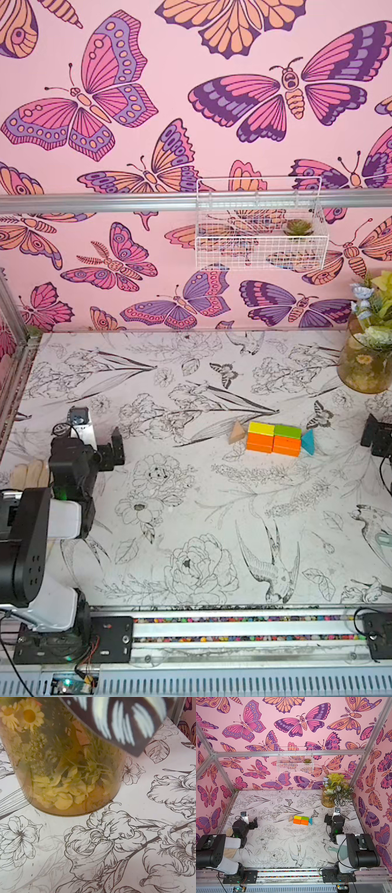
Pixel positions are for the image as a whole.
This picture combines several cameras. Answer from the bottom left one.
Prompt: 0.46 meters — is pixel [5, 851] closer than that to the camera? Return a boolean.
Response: True

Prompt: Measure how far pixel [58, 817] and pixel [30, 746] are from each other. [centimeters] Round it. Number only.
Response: 9

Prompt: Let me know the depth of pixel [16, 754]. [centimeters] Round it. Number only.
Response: 21

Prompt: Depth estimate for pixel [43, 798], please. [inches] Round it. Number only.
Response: 9

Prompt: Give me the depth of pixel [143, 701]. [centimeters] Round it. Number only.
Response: 8

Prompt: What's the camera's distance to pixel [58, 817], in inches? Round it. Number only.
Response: 10

